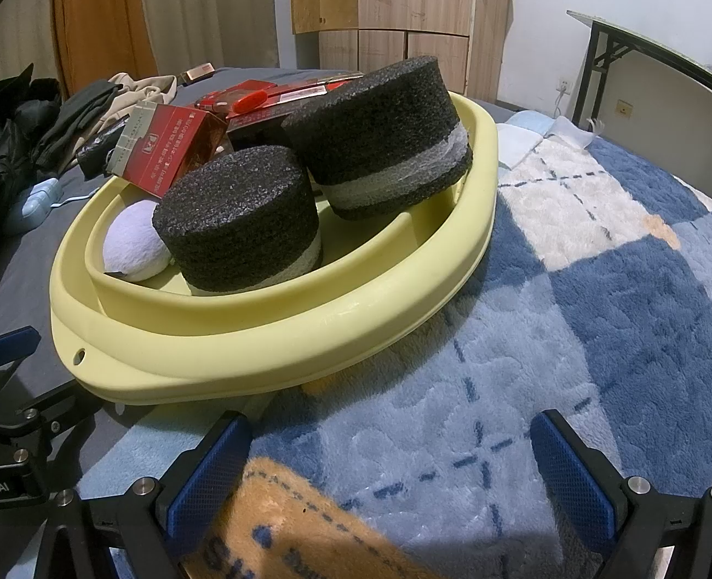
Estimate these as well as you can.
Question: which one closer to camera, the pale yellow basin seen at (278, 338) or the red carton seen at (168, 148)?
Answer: The pale yellow basin.

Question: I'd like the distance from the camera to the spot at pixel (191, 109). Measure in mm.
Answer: ~161mm.

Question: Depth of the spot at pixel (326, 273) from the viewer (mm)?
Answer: ~110mm.

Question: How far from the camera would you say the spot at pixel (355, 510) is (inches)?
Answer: ~3.7in.

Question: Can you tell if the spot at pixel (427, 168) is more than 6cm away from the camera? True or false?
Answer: True.

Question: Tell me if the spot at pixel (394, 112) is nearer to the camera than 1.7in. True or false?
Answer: False.

